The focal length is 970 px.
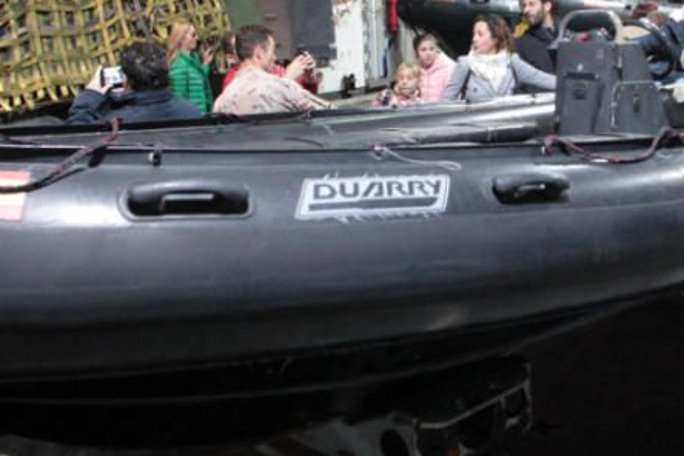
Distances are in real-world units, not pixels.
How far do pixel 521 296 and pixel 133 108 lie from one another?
2.27 meters

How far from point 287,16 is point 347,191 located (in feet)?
19.3

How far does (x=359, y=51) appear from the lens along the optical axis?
37.4 ft

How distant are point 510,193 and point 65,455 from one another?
124 cm

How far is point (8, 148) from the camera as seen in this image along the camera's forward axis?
7.67ft

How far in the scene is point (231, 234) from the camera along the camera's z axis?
212 centimetres

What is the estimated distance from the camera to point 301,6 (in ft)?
26.1

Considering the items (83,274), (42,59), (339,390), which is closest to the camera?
(83,274)

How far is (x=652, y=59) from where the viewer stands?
456cm

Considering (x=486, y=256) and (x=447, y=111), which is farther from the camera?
(x=447, y=111)

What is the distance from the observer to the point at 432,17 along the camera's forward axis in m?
10.4

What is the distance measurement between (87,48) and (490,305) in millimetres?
4874

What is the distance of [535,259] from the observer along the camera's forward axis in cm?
237

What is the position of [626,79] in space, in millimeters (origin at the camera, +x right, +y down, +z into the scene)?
(984, -514, 3267)

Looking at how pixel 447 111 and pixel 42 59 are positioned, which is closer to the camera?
pixel 447 111

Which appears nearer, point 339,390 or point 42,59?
point 339,390

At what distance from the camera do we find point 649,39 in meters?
4.53

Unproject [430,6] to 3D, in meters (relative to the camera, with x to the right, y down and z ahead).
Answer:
(0.97, -2.41, 10.36)

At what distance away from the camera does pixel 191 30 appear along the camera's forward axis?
17.1 ft

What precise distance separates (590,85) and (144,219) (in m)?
1.74

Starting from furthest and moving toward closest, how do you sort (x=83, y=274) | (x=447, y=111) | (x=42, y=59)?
(x=42, y=59) → (x=447, y=111) → (x=83, y=274)

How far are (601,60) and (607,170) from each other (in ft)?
2.35

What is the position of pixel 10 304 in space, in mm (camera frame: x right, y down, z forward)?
(-656, 148, 2008)
